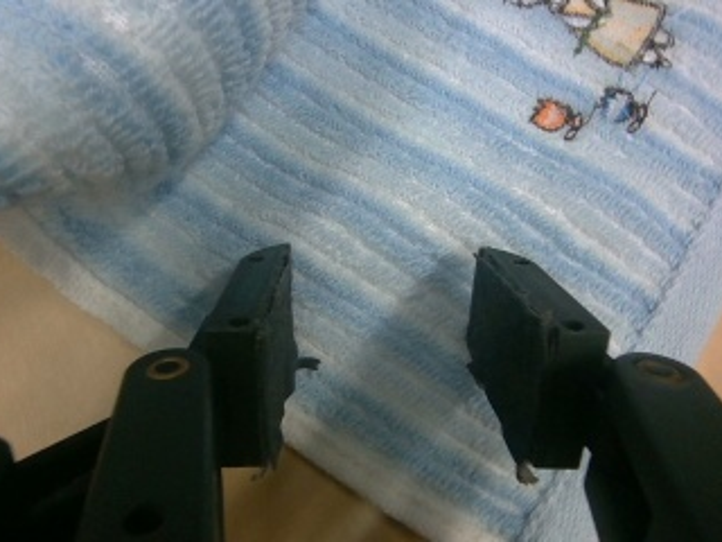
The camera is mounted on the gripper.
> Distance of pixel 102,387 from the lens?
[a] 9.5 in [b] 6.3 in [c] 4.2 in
c
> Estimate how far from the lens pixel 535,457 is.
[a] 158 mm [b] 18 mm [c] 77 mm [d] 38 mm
c
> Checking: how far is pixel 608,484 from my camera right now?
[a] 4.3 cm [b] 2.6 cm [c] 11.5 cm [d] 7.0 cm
d
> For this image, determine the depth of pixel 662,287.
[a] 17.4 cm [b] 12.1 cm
b
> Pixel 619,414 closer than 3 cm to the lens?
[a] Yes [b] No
b
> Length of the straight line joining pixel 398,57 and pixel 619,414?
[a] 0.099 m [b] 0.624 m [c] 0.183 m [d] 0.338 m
a
